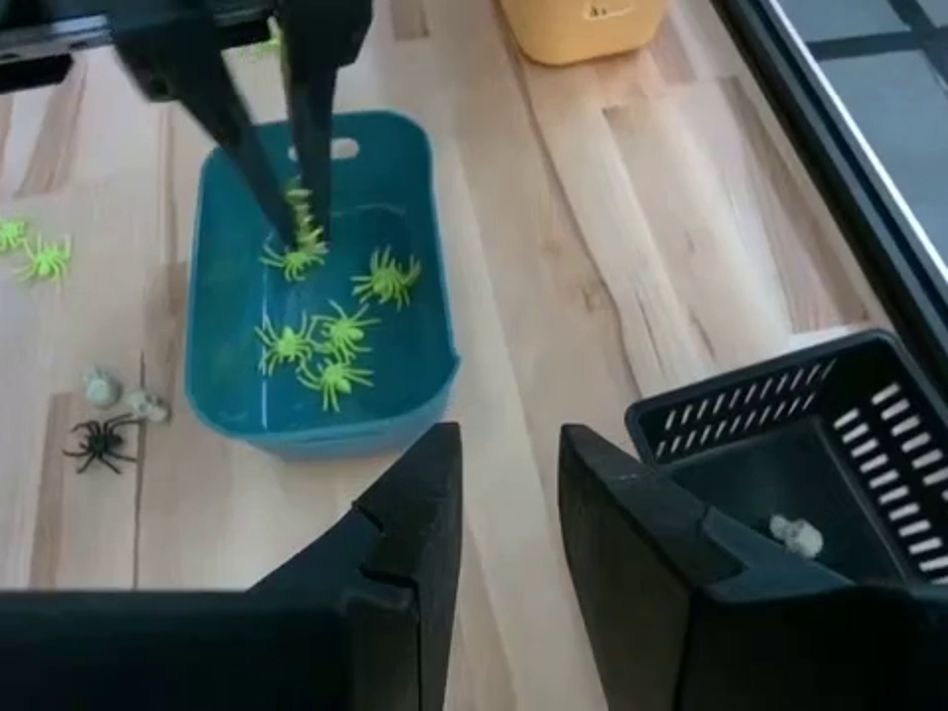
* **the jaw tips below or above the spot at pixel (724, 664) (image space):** above
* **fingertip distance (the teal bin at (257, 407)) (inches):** 8
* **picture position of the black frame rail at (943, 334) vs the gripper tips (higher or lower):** higher
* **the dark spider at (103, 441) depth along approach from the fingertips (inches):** 6
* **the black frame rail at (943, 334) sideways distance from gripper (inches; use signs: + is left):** -8
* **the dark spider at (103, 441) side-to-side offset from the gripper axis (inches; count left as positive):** +7
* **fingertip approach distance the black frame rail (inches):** 7
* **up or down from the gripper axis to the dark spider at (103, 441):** down
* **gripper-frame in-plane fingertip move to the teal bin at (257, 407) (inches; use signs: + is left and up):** +4, -3
